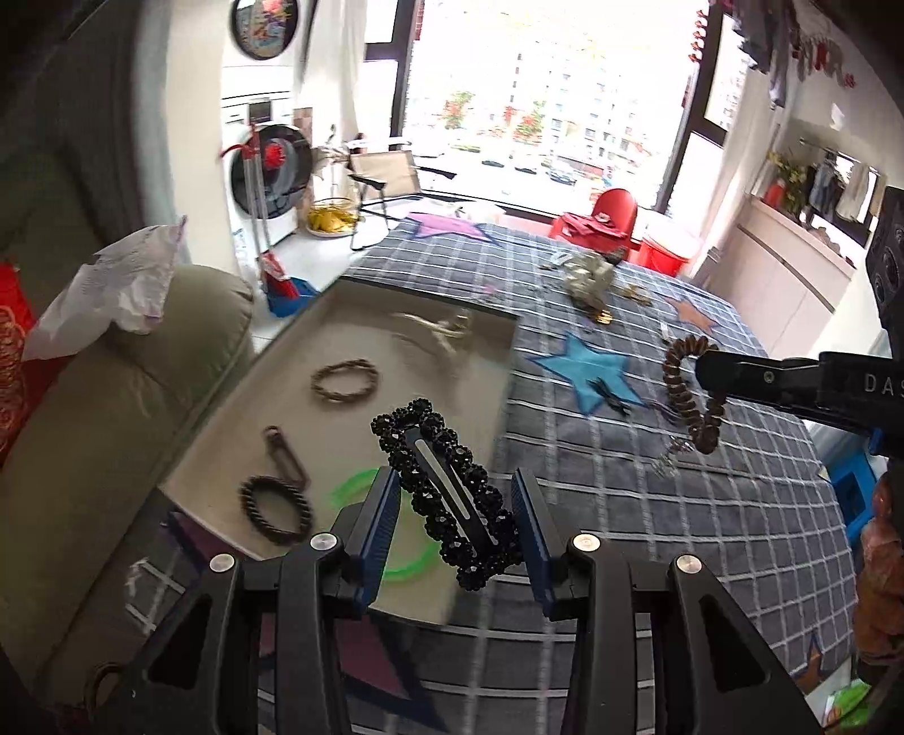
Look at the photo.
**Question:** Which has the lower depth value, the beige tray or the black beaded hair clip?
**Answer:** The black beaded hair clip

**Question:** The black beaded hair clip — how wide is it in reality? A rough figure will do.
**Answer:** 29 mm

